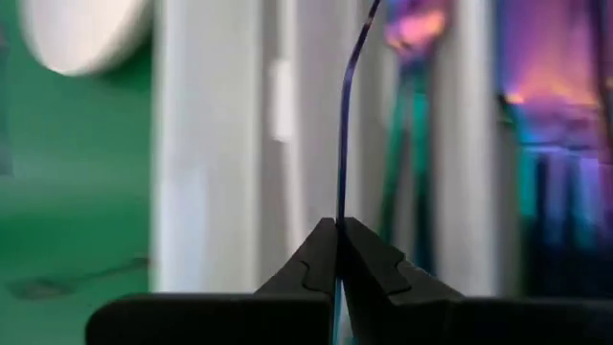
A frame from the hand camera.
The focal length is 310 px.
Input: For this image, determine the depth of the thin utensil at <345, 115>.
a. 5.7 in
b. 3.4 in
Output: a
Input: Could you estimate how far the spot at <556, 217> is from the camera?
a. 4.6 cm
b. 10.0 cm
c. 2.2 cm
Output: b
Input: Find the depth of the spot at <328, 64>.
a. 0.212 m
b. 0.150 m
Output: b
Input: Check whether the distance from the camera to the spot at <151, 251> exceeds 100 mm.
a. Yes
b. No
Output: a
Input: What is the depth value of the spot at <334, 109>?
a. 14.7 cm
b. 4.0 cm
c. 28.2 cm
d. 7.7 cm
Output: a
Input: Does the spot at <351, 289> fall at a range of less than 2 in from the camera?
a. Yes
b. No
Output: b
